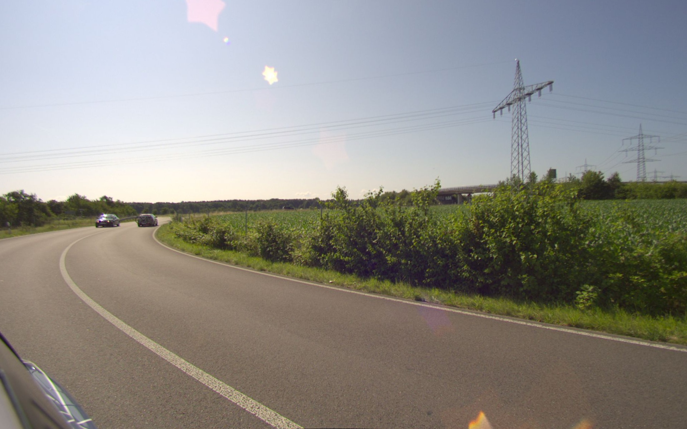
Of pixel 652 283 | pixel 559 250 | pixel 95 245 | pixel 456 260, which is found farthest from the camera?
pixel 95 245

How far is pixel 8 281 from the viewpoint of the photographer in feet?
28.3

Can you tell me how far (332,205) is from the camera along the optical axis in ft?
33.7

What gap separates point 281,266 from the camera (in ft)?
37.2

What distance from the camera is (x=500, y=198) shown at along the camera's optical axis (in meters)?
7.27

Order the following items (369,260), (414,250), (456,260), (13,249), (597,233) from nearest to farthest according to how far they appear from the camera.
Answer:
(597,233)
(456,260)
(414,250)
(369,260)
(13,249)

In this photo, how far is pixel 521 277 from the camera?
7015mm

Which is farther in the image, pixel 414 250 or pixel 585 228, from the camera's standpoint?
pixel 414 250

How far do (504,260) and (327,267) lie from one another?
16.7 ft

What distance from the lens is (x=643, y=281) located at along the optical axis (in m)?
5.93

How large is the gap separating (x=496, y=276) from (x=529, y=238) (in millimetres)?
964

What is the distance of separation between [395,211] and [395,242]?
0.76 m

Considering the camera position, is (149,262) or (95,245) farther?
(95,245)

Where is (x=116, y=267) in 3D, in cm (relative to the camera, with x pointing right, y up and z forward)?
(-699, -166, 1123)

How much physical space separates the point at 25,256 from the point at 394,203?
14.6 m

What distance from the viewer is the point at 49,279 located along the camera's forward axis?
898cm

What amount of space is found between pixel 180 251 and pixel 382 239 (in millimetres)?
11625

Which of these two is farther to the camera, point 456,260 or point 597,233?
point 456,260

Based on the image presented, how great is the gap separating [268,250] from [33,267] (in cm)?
717

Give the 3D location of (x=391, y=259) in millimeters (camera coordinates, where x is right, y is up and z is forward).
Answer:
(1359, -1132, 9045)

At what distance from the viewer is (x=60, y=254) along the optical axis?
15.0m

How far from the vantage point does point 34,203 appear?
74.7 m

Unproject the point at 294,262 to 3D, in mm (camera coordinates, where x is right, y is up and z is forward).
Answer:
(-1475, -1606, 12048)
